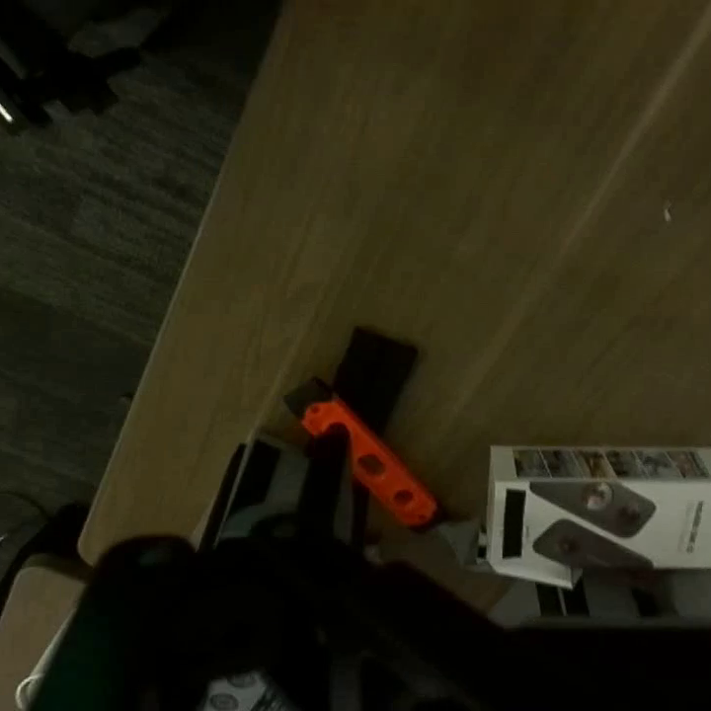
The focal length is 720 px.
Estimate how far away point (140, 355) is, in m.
1.534
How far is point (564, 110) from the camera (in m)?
0.588
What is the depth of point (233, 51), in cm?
122.6
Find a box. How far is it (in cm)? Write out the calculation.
Pixel: (594, 507)
Opposite edges: (610, 566), (611, 448)
Size in the image = √((611 − 610)² + (566 − 448)²) = 118 px
True size ≈ 12.6 cm
Depth = focal length × true size ÷ size in the image = 720 × 12.6 ÷ 118 = 76.9 cm
